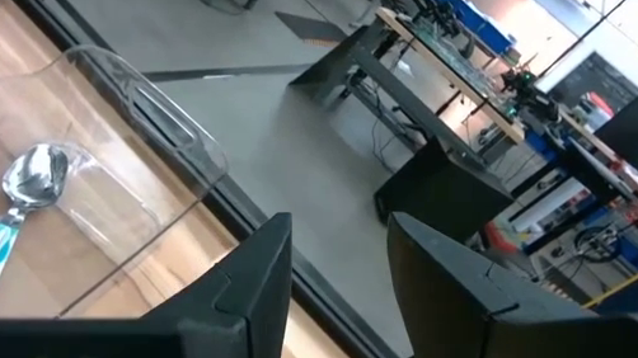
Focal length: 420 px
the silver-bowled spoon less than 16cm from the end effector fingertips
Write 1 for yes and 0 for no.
0
